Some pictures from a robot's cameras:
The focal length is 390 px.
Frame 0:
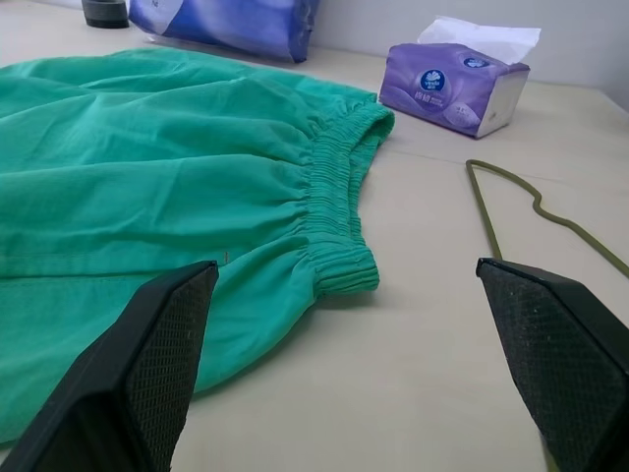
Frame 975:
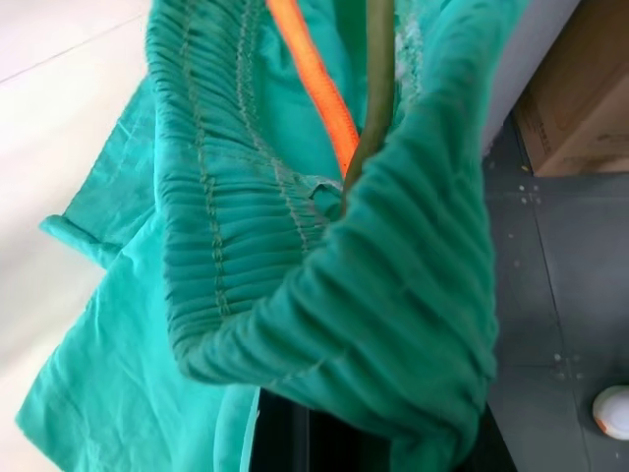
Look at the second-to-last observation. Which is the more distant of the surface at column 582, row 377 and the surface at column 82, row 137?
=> The surface at column 82, row 137.
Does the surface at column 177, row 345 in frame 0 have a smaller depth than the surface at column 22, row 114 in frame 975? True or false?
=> True.
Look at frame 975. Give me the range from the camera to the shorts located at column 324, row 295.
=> Approx. 0.065 metres.
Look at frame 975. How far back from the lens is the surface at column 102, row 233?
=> Approx. 0.279 metres.
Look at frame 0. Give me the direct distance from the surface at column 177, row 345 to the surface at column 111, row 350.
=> Approx. 0.014 metres.
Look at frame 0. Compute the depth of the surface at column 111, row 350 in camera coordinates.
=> Approx. 0.062 metres.
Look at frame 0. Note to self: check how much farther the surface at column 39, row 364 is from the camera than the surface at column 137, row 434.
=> Approx. 0.068 metres.
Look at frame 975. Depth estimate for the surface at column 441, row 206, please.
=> Approx. 0.072 metres.
